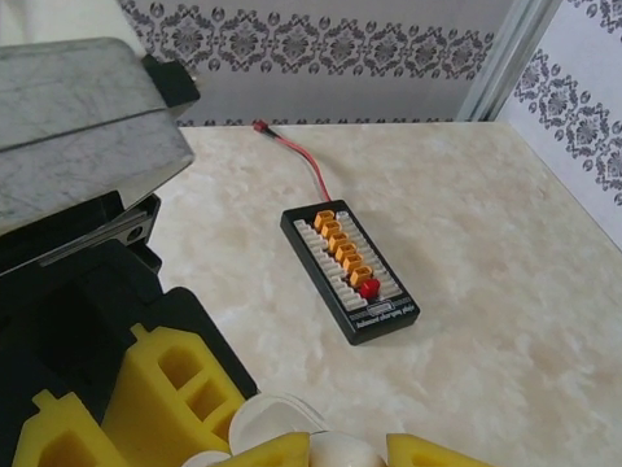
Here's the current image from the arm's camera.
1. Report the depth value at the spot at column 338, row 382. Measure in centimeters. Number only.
38.7
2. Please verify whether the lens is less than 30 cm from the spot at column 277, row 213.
nope
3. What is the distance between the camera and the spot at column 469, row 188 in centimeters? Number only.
60.0
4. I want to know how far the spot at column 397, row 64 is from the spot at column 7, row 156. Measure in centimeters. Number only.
65.1
